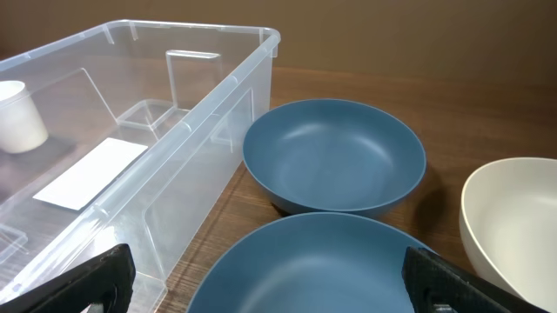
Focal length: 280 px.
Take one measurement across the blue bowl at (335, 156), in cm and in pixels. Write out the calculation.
Actual size ≈ 19.1 cm
Edges: (244, 153), (425, 161)
Size in pixels = √((425 − 244)² + (161 − 153)²) = 181 px
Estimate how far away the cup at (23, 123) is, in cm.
33.8
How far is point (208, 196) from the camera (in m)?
0.293
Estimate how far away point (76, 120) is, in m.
0.390
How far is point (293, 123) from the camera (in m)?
0.387
